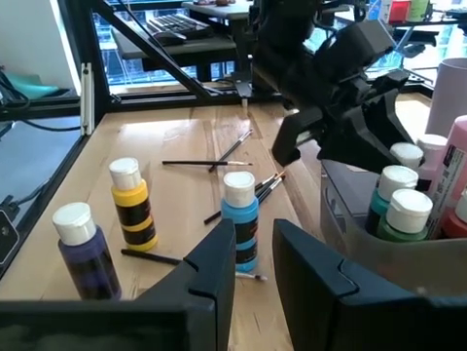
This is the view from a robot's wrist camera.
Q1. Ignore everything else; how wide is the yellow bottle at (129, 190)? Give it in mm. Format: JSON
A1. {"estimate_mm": 30}

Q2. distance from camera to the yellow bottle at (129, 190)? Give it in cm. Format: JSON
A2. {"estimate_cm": 29.6}

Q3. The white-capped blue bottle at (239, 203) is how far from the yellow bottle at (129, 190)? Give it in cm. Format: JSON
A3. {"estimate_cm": 10.7}

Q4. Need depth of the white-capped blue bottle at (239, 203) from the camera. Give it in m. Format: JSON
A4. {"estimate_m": 0.265}

